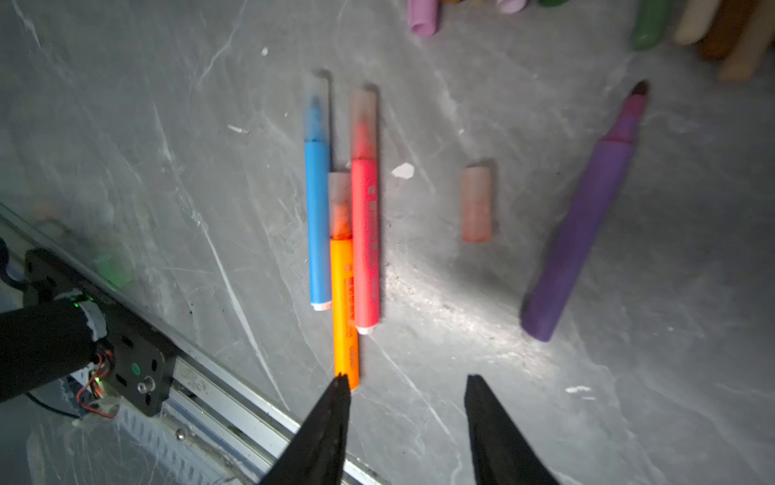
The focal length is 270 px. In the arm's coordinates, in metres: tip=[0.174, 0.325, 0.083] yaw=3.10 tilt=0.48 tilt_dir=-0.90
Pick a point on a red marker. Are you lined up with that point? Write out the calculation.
Red marker: at (364, 235)
Where the gripper would land: (440, 308)
Offset right in the picture: about -0.042 m
Offset up in the picture: about 0.042 m
Picture right, in the arm's axes = (cos(yaw), sin(yaw)) = (cos(3.10), sin(3.10)) = (-0.999, 0.042)
Picture up, in the arm's axes = (-sin(yaw), cos(yaw)) = (-0.042, -0.999)
Move = offset right * picture right + offset up * picture up = -0.042 * (-0.999, 0.042) + 0.042 * (-0.042, -0.999) = (0.040, -0.044) m
Goal = tip + move = (0.174, 0.325) + (0.040, -0.044) = (0.214, 0.281) m
Distance to move = sqrt(0.040^2 + (-0.044)^2) = 0.059 m
Lined up (within 0.02 m)? 0.059 >= 0.02, so no
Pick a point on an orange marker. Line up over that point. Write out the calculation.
Orange marker: at (344, 302)
Where the gripper would land: (440, 308)
Offset right in the picture: about -0.057 m
Offset up in the picture: about 0.003 m
Picture right, in the arm's axes = (cos(yaw), sin(yaw)) = (cos(3.10), sin(3.10)) = (-0.999, 0.042)
Picture up, in the arm's axes = (-sin(yaw), cos(yaw)) = (-0.042, -0.999)
Move = offset right * picture right + offset up * picture up = -0.057 * (-0.999, 0.042) + 0.003 * (-0.042, -0.999) = (0.057, -0.005) m
Goal = tip + move = (0.174, 0.325) + (0.057, -0.005) = (0.231, 0.320) m
Distance to move = sqrt(0.057^2 + (-0.005)^2) = 0.057 m
Lined up to begin with (within 0.02 m)? 0.057 >= 0.02, so no
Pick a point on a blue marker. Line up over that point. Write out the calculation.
Blue marker: at (317, 218)
Where the gripper would land: (440, 308)
Offset right in the picture: about -0.073 m
Offset up in the picture: about 0.051 m
Picture right, in the arm's axes = (cos(yaw), sin(yaw)) = (cos(3.10), sin(3.10)) = (-0.999, 0.042)
Picture up, in the arm's axes = (-sin(yaw), cos(yaw)) = (-0.042, -0.999)
Move = offset right * picture right + offset up * picture up = -0.073 * (-0.999, 0.042) + 0.051 * (-0.042, -0.999) = (0.071, -0.054) m
Goal = tip + move = (0.174, 0.325) + (0.071, -0.054) = (0.245, 0.271) m
Distance to move = sqrt(0.071^2 + (-0.054)^2) = 0.089 m
Lined up to begin with (within 0.02 m)? 0.089 >= 0.02, so no
